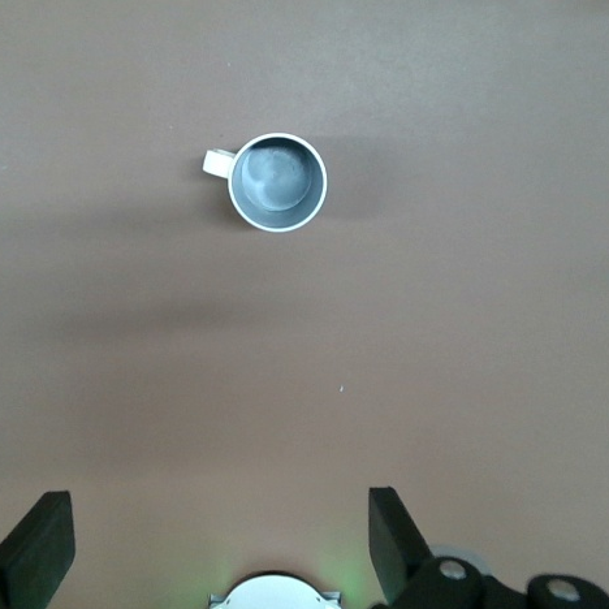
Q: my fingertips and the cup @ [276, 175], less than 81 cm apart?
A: yes
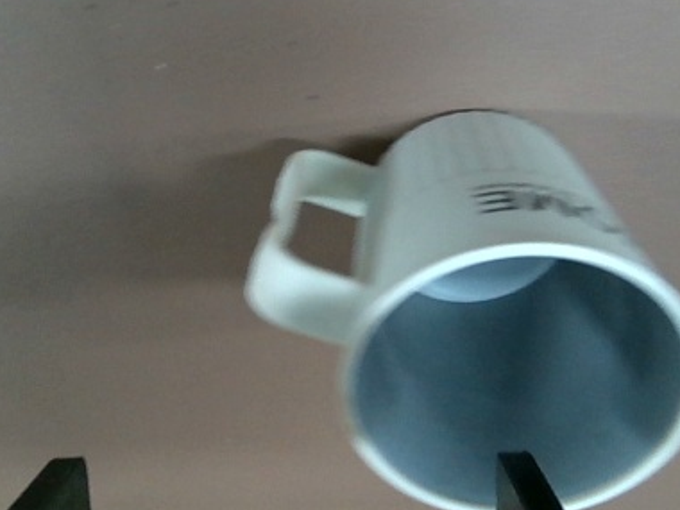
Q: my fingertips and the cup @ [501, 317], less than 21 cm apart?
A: yes
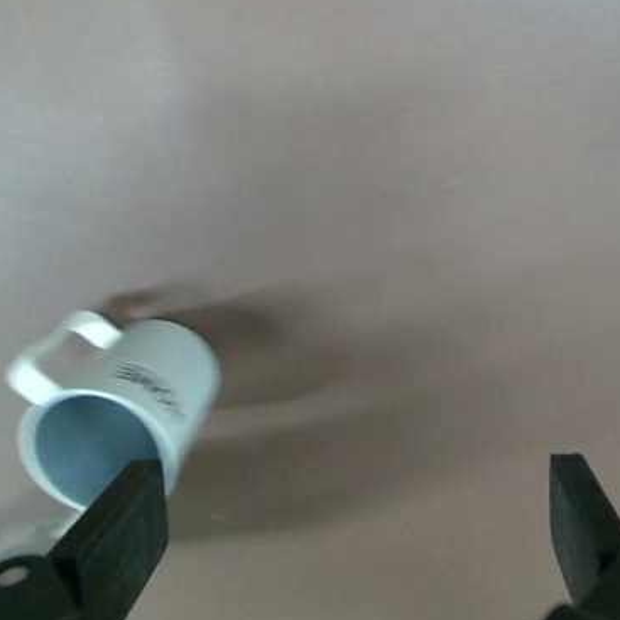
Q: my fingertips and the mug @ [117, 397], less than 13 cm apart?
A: no
